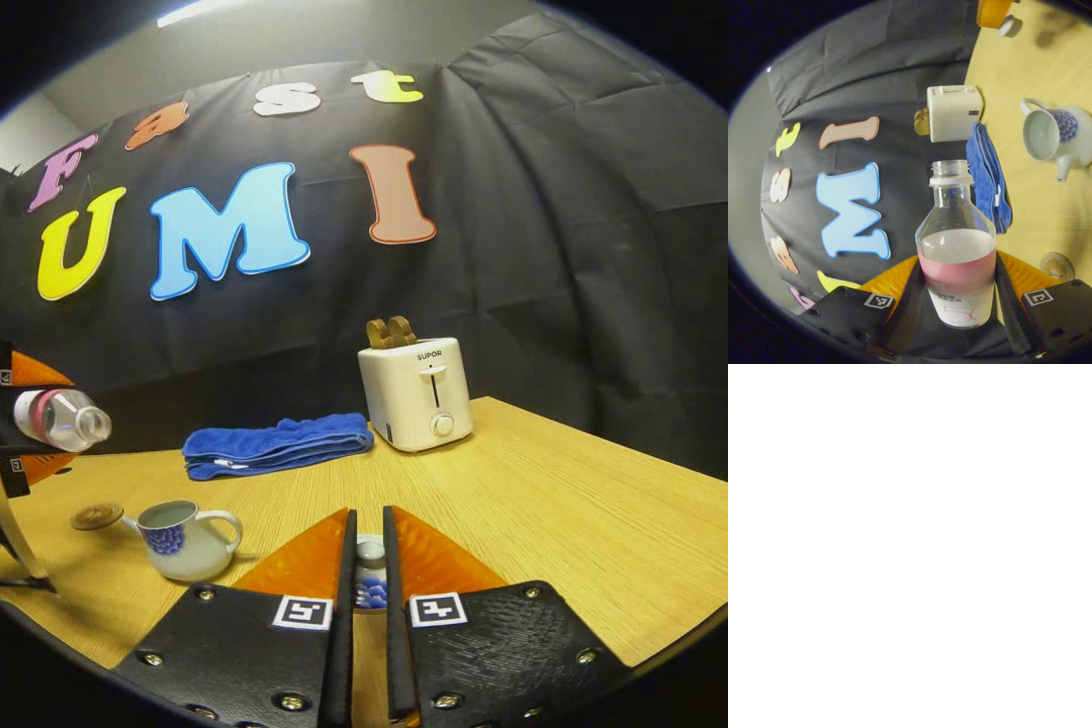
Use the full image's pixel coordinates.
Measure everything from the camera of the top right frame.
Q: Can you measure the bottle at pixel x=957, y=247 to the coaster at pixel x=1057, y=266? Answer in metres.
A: about 0.246 m
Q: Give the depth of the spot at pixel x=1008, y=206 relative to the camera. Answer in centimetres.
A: about 33.5 cm
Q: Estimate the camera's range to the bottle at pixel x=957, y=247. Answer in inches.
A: about 3.6 in
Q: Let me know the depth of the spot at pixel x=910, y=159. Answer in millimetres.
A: about 633 mm
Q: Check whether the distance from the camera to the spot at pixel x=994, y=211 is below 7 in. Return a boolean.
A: false
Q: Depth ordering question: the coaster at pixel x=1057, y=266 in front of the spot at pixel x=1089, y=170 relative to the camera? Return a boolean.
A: false
